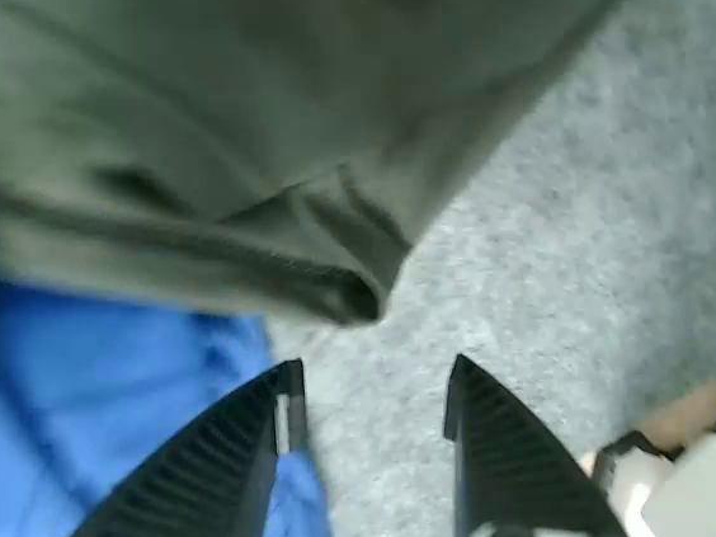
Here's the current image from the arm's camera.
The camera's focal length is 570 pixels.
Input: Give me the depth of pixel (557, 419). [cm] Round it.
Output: Maybe 22 centimetres.
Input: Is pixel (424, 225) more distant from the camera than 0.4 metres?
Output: no
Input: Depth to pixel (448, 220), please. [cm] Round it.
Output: Approximately 18 centimetres.
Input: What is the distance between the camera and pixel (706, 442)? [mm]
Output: I'd estimate 228 millimetres.
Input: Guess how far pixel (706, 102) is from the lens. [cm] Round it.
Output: About 17 centimetres from the camera.
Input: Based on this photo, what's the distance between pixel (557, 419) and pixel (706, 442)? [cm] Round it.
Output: About 6 centimetres apart.
